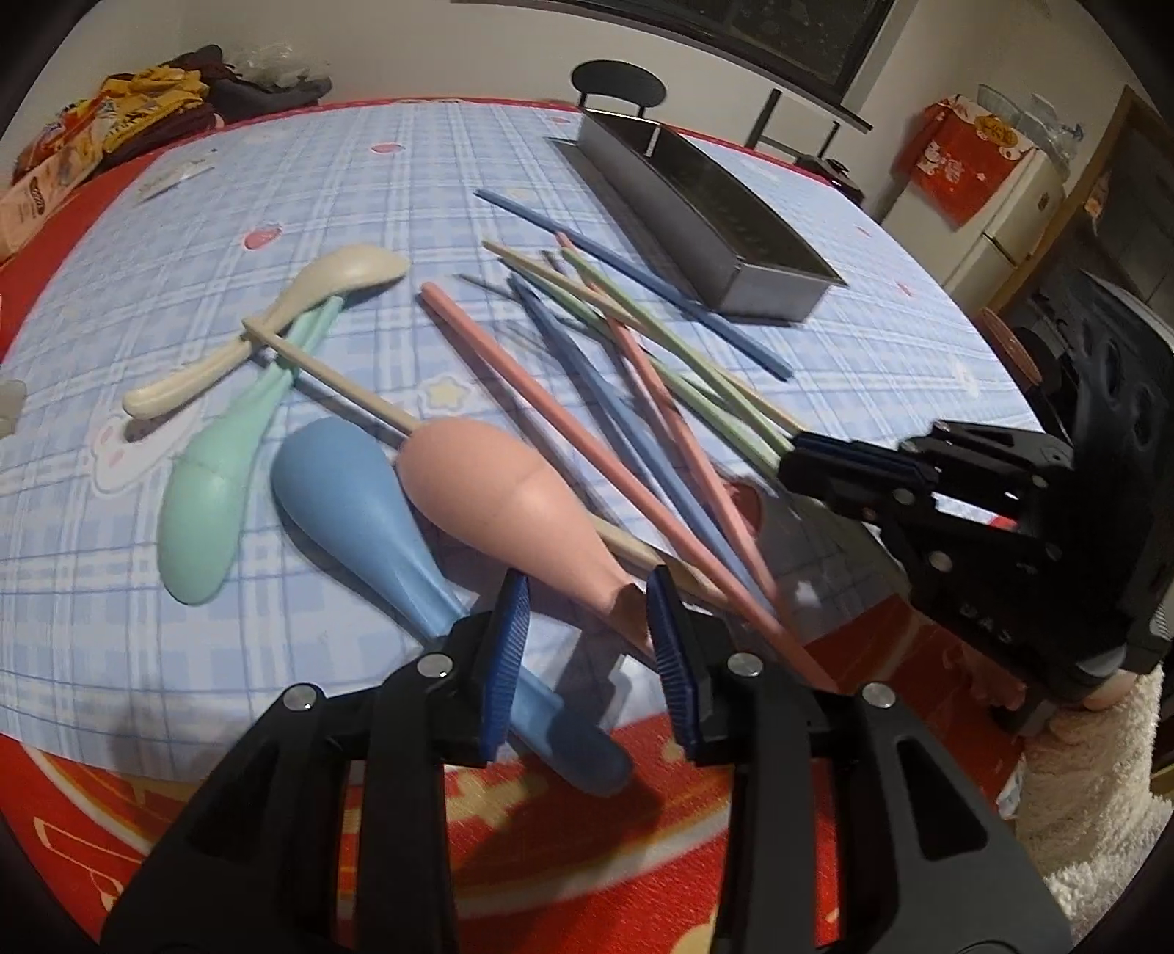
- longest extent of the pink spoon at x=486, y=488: 7.5 centimeters
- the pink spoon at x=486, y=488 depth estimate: 11.5 centimeters
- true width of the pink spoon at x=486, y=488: 2.6 centimeters
